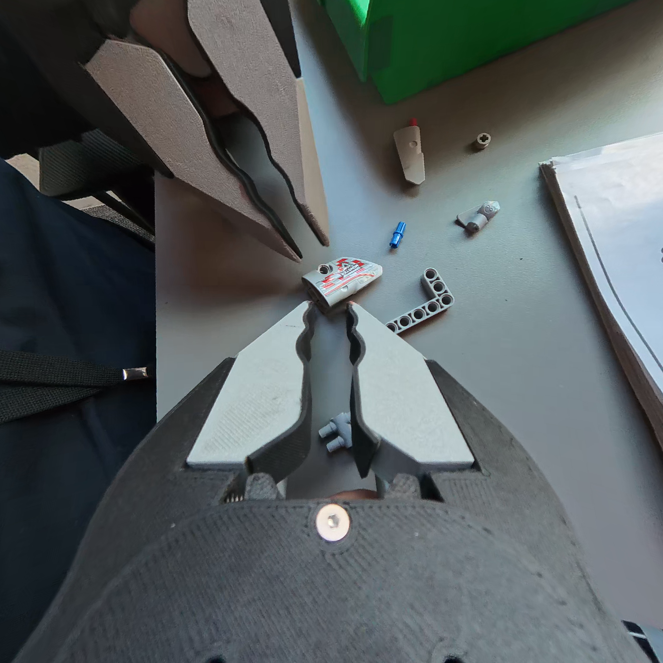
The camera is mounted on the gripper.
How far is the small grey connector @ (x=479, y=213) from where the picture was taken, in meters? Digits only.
0.153
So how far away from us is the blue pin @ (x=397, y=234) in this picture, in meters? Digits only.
0.156
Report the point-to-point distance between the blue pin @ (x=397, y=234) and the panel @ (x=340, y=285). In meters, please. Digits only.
0.045
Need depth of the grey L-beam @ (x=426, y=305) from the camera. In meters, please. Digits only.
0.143
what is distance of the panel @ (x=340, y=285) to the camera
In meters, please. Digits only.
0.145
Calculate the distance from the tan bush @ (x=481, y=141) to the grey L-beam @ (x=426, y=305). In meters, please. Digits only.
0.105
